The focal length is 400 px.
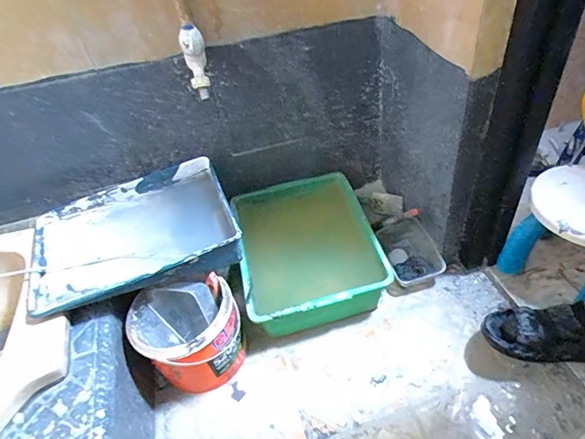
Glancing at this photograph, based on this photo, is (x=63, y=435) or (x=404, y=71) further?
(x=404, y=71)

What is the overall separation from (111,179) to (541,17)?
90.8cm

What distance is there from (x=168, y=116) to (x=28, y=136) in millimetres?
270

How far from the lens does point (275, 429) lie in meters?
0.769

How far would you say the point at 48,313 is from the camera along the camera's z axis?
702 millimetres

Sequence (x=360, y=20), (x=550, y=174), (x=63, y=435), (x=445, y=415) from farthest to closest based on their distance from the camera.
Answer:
1. (x=360, y=20)
2. (x=550, y=174)
3. (x=445, y=415)
4. (x=63, y=435)

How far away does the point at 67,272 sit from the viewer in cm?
78.6

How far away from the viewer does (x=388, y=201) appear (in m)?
1.080

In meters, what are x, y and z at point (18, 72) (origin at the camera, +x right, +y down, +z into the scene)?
(-0.533, -0.288, 0.846)

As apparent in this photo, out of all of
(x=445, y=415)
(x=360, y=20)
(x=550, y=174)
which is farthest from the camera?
(x=360, y=20)

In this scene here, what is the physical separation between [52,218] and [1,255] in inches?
4.57

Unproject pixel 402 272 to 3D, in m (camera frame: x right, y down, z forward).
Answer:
(0.264, 0.125, 0.935)

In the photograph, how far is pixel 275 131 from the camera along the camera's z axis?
100.8cm

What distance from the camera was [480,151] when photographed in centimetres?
72.4

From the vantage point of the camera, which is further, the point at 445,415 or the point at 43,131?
the point at 43,131

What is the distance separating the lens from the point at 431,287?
92.8cm

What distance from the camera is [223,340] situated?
0.765m

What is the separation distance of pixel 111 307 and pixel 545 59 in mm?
842

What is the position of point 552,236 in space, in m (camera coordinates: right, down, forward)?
(0.608, 0.041, 0.886)

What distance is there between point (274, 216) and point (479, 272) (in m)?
0.531

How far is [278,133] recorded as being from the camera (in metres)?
1.011

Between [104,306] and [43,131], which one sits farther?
[43,131]

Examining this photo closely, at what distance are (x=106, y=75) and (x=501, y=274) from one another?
946 mm
